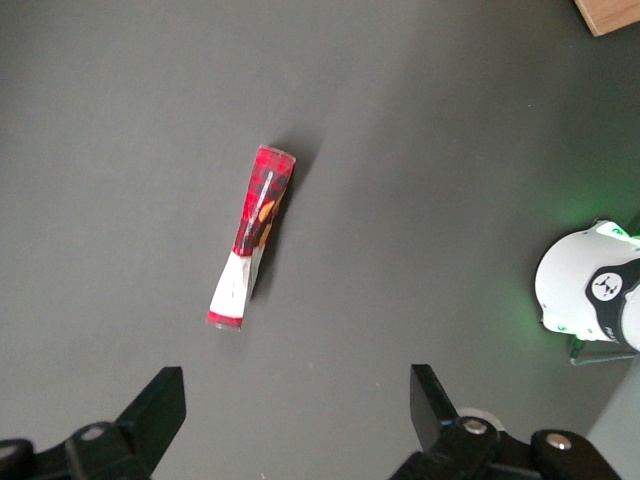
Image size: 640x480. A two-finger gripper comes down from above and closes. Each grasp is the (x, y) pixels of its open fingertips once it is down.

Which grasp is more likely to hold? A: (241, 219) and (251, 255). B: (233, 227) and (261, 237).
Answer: B

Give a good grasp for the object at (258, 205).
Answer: [[227, 232], [264, 243]]

